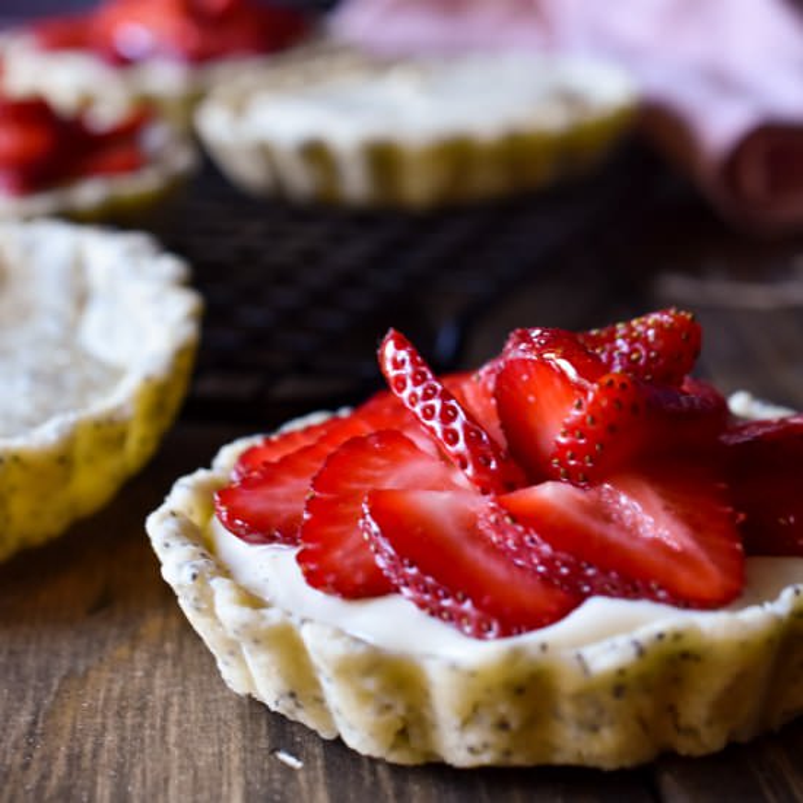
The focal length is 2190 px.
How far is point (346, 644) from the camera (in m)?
0.303
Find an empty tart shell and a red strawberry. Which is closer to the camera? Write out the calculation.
Empty tart shell: at (410, 126), depth ~ 48.9 cm
Red strawberry: at (646, 530), depth ~ 30.9 cm
Comparison: 30.9 < 48.9
Closer: red strawberry
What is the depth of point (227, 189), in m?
0.520
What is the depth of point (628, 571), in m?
0.307
